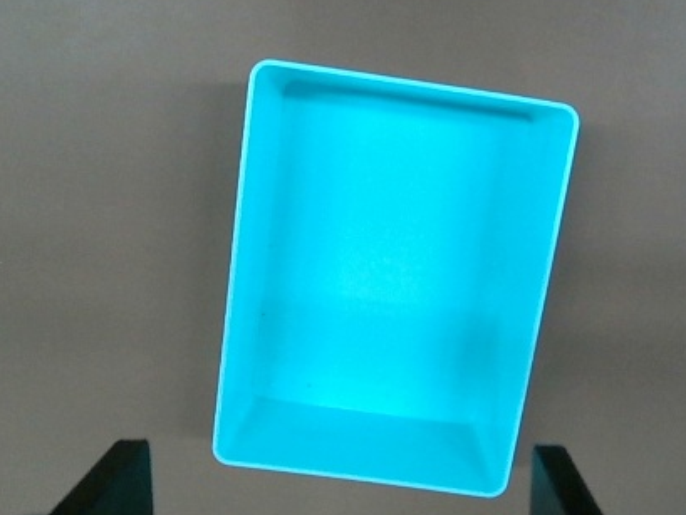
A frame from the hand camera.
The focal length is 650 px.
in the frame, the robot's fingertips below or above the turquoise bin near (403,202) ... Below
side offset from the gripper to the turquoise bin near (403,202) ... Right 26 millimeters
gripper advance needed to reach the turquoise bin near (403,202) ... 414 millimeters
